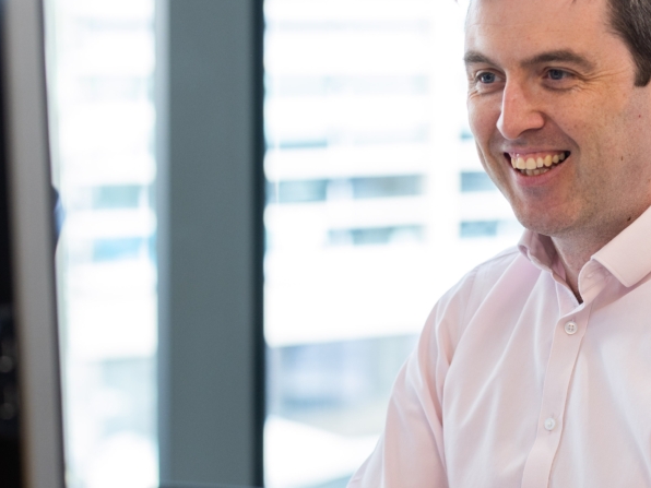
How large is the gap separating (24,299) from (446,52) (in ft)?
8.07

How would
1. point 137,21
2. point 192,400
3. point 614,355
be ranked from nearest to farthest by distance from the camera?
point 614,355, point 192,400, point 137,21

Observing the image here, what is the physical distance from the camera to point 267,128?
2.77 meters

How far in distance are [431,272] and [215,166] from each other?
890 millimetres

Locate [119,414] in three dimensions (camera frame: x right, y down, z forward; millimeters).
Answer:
(-463, 387, 3528)

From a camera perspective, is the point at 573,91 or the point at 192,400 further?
the point at 192,400

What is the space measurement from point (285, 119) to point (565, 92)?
1.52m

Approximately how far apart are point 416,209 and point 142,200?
595 millimetres

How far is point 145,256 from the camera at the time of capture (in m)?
3.45

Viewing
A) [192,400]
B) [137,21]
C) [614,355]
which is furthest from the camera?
[137,21]

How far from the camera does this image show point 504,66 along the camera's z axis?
5.68ft

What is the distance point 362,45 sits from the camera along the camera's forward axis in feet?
10.7

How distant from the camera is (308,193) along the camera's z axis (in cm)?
326

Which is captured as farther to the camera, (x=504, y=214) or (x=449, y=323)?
(x=504, y=214)

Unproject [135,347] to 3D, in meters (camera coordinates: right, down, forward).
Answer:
(-0.41, 0.23, 3.42)

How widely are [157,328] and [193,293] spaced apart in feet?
0.33

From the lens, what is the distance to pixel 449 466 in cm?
178

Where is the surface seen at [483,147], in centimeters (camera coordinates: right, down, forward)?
(18, -11, 180)

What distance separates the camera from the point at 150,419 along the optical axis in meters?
3.48

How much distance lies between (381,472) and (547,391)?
0.89 feet

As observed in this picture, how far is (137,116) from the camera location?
3.37m

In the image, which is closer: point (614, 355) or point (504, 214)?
point (614, 355)

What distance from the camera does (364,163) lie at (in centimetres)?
331
